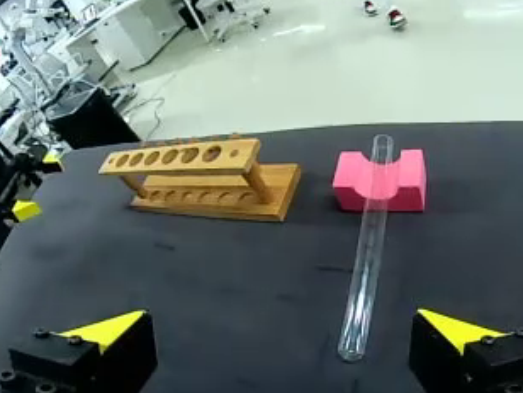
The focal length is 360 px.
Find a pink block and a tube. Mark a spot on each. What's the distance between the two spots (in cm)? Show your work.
Pink block: at (406, 176), depth ≈ 29.3 cm
Tube: at (372, 227), depth ≈ 31.2 cm
Difference in the image plane ≈ 5.1 cm
Depth difference = 31.2 − 29.3 = 1.9 cm
Total distance = √(difference in the image plane² + depth difference²) = √(5.1² + 1.9²) = 5.4 cm
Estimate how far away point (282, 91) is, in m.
2.064
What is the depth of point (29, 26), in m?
1.986
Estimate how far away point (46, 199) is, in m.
0.641
